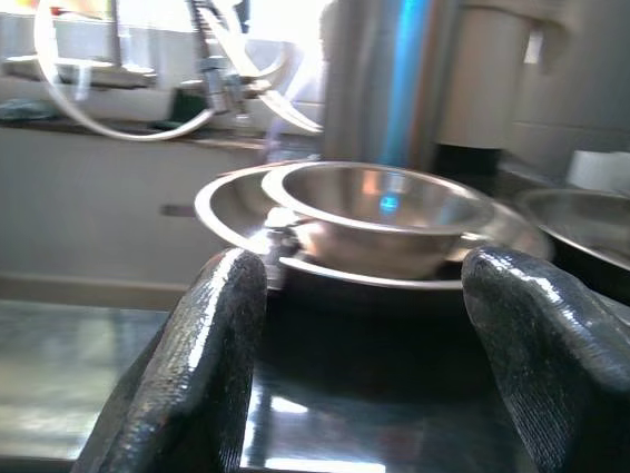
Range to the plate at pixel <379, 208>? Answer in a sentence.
Looking through the camera, the plate at pixel <379, 208> is about 26.4 cm away.

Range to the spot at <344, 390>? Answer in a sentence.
Looking through the camera, the spot at <344, 390> is about 15.7 cm away.

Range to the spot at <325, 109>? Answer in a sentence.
Looking through the camera, the spot at <325, 109> is about 40.3 cm away.

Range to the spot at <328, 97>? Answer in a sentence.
Looking through the camera, the spot at <328, 97> is about 39.7 cm away.

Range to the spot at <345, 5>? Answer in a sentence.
Looking through the camera, the spot at <345, 5> is about 36.6 cm away.

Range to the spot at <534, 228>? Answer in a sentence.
Looking through the camera, the spot at <534, 228> is about 23.8 cm away.

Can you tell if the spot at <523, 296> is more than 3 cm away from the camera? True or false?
True

